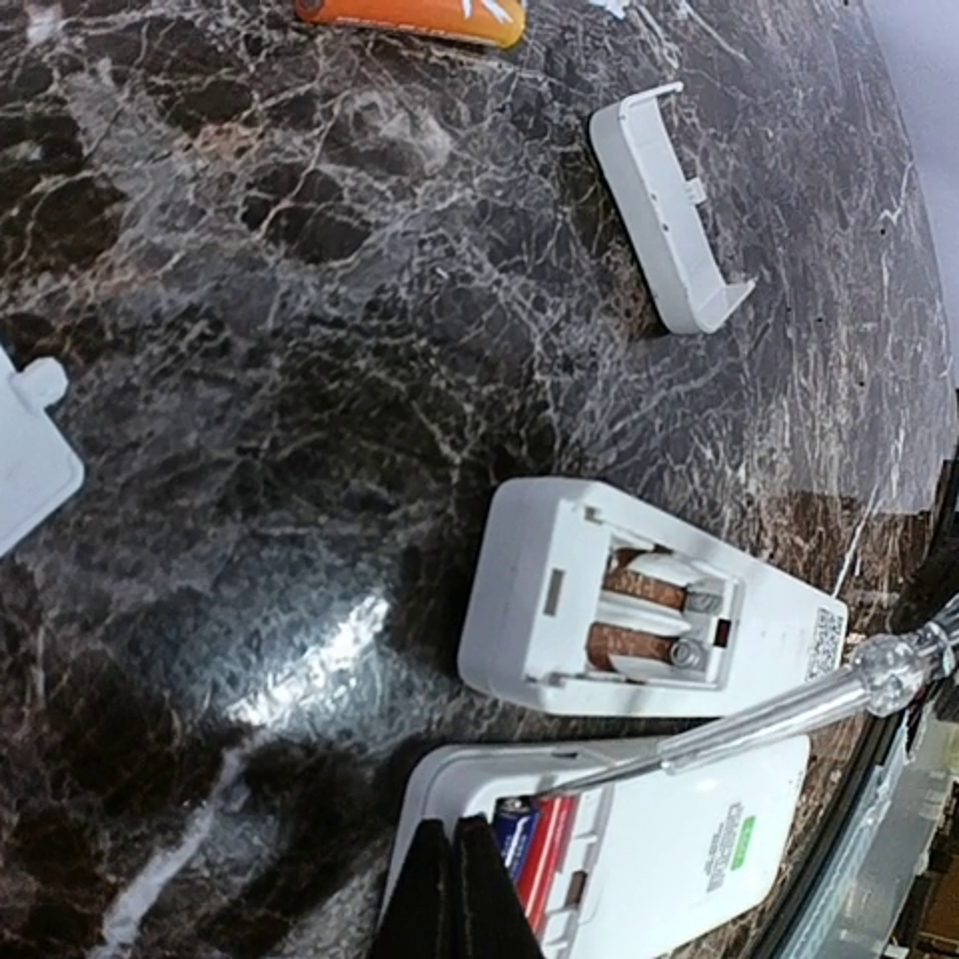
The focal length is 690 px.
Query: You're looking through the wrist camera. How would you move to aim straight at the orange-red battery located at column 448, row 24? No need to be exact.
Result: Left: 0 centimeters / up: 12 centimeters
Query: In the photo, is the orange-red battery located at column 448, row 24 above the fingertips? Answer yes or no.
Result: Yes
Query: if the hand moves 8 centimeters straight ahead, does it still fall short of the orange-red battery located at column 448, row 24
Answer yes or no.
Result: No
